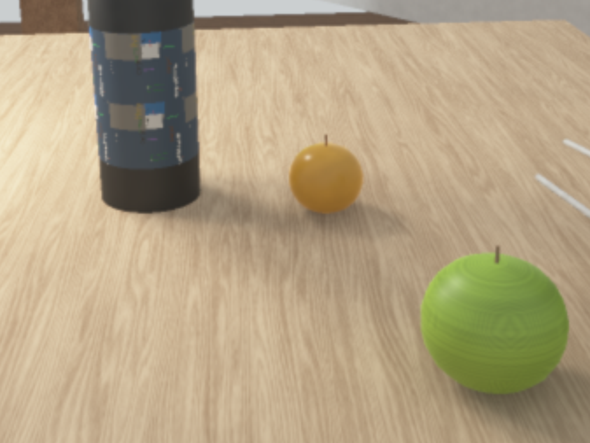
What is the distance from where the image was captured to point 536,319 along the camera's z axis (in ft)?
1.796

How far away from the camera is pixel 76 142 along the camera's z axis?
0.978 meters

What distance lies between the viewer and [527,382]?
1.840ft

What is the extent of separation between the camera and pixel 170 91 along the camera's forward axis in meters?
0.781

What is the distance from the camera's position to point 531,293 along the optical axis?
0.552 metres

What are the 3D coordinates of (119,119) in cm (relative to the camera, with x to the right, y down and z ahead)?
(-14.3, -8.3, 78.5)

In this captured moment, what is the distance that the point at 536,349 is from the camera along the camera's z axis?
548 millimetres

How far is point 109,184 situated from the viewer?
818mm

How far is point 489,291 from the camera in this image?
55.1 centimetres

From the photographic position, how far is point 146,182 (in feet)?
2.641
